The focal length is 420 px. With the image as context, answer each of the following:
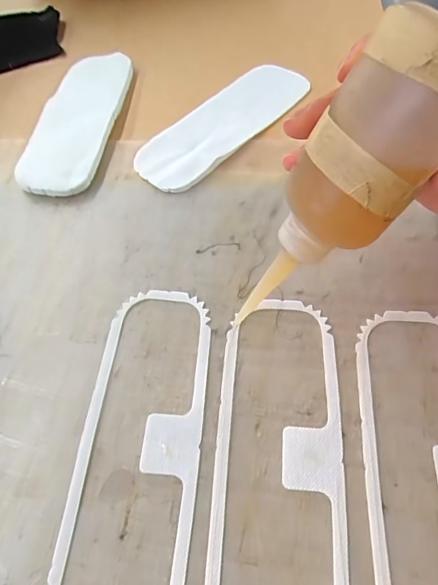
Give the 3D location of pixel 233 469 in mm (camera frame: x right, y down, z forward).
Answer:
(8, 96, 228)

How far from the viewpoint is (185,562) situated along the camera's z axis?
8.13 inches

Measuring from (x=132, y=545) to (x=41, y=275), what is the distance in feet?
0.608

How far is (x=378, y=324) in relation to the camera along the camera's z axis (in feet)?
0.876

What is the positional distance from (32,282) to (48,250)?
28mm

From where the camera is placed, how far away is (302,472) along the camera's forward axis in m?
0.223

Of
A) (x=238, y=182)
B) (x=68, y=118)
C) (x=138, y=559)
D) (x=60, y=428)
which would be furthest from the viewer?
(x=68, y=118)

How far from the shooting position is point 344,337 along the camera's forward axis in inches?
10.36

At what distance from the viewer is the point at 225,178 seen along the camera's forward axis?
13.51 inches

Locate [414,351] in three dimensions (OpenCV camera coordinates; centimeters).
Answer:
(12.0, 3.6, 25.6)

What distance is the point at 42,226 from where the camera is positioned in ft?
1.064

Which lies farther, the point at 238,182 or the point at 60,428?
the point at 238,182

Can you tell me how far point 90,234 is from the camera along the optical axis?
319 millimetres

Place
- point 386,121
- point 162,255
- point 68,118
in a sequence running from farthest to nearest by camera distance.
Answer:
point 68,118 > point 162,255 > point 386,121

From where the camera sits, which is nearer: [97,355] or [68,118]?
[97,355]

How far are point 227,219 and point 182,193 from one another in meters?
0.045

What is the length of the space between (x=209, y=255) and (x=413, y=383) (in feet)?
0.516

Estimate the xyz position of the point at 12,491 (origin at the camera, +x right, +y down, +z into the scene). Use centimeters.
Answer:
(-11.2, 10.8, 22.6)

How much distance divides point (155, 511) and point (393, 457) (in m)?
0.131

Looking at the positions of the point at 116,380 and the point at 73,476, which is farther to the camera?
the point at 116,380

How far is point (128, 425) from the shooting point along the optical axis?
0.793 ft

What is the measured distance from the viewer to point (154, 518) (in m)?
0.218

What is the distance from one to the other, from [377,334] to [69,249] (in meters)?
0.224
